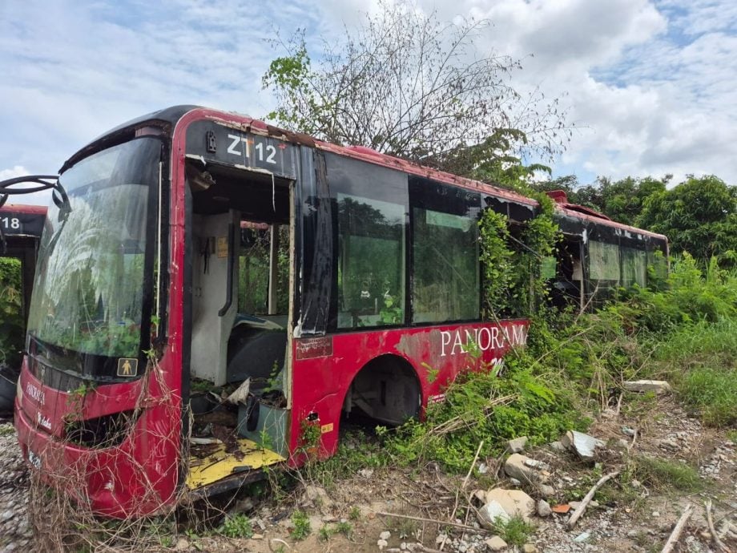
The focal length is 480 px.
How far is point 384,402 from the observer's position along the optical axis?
4.79 metres

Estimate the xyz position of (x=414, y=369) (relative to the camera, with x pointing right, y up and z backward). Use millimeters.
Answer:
(420, -850, -4336)

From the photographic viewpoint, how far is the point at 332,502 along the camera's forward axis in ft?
11.4

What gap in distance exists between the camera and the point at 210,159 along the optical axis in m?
3.07

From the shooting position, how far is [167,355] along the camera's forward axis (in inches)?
112

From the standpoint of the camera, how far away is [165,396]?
2.81 metres

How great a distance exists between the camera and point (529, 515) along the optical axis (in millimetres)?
3293

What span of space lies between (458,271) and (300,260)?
2.04 metres

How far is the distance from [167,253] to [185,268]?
0.47ft

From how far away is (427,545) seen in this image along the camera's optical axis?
10.00 feet

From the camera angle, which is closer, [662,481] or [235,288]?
[662,481]

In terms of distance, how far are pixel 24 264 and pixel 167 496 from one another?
514 centimetres

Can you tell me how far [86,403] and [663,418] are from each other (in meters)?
5.39

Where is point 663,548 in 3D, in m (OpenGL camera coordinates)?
(1.77, -1.63, -2.85)

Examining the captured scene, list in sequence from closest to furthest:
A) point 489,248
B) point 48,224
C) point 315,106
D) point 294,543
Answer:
1. point 294,543
2. point 48,224
3. point 489,248
4. point 315,106

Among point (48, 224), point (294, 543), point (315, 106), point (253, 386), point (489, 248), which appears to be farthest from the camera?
point (315, 106)

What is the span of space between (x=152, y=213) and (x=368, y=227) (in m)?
1.71

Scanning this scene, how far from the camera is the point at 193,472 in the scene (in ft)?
10.3

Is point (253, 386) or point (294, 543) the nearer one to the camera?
point (294, 543)

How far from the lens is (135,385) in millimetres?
2777

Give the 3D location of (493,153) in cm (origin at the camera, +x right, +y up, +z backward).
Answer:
(266, 263, -1017)

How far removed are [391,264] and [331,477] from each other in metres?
1.78

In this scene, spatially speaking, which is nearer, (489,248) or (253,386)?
(253,386)
